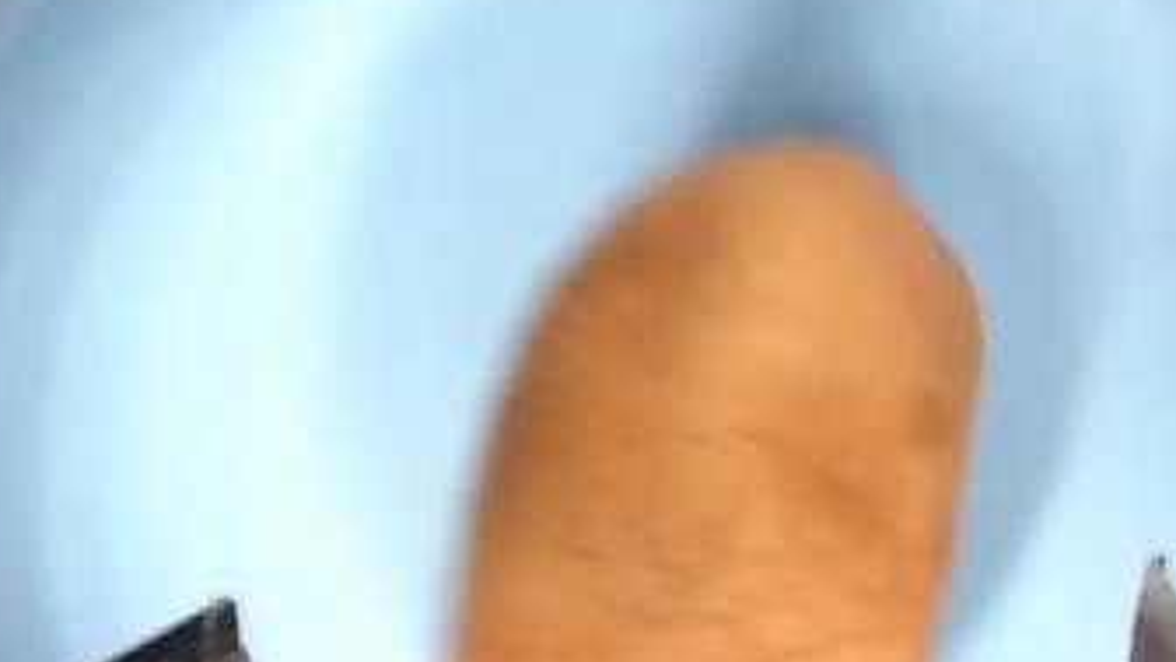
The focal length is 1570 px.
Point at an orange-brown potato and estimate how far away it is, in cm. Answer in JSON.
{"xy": [715, 548], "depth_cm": 14.9}
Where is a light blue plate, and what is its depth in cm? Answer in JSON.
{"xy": [253, 29], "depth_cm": 19.4}
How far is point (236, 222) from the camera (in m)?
0.201
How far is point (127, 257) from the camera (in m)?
0.200
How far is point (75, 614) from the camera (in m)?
0.207
